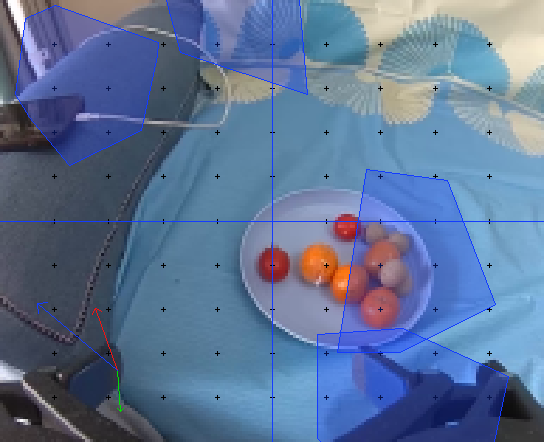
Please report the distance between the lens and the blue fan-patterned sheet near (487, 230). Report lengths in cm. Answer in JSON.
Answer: {"estimate_cm": 39.9}
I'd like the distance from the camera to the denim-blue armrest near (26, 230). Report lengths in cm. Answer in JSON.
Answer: {"estimate_cm": 23.2}
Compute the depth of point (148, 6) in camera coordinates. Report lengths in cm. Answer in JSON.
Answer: {"estimate_cm": 59.2}
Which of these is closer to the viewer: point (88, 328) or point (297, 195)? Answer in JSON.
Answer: {"estimate": "point (88, 328)"}
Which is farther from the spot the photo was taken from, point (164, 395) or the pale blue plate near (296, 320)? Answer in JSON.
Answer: {"estimate": "pale blue plate near (296, 320)"}
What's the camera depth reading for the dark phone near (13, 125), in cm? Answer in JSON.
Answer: {"estimate_cm": 26.8}
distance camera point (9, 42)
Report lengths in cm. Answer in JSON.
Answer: {"estimate_cm": 58.1}
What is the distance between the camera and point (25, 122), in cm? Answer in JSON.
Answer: {"estimate_cm": 27.1}
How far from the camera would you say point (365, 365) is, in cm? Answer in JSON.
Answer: {"estimate_cm": 12.9}
